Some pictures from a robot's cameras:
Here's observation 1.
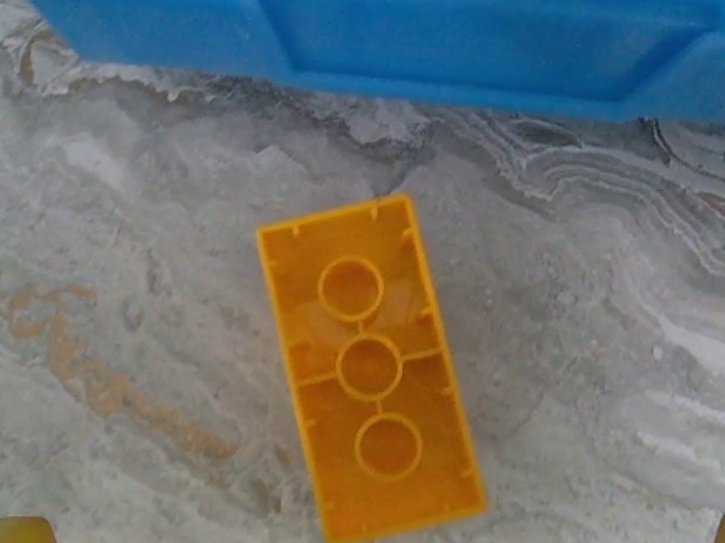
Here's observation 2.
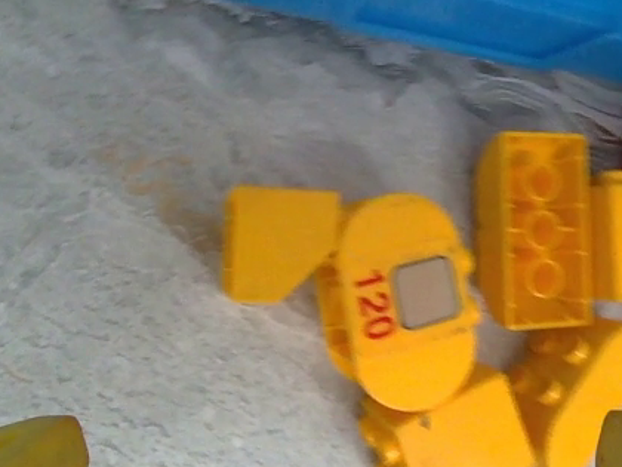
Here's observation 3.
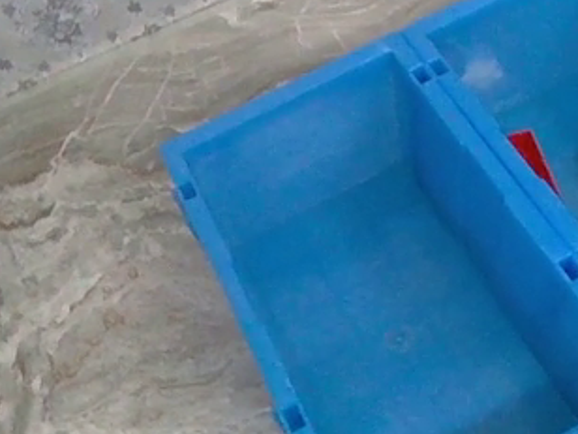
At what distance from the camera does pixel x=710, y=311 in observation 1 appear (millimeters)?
around 149 millimetres

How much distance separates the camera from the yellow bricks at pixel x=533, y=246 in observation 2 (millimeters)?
around 189 millimetres

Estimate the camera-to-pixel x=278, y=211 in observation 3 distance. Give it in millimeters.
around 483 millimetres

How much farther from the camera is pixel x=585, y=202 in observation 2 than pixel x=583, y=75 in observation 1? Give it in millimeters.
71 millimetres

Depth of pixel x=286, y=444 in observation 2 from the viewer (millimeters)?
around 190 millimetres

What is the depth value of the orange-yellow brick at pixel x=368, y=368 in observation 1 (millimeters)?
around 129 millimetres

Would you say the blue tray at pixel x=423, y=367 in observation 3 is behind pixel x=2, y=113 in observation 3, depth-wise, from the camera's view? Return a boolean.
false

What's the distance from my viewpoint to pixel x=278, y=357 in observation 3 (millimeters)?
around 335 millimetres

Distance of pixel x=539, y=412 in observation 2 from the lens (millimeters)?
around 185 millimetres

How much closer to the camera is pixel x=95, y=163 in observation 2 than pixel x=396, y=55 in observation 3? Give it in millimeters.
232 millimetres

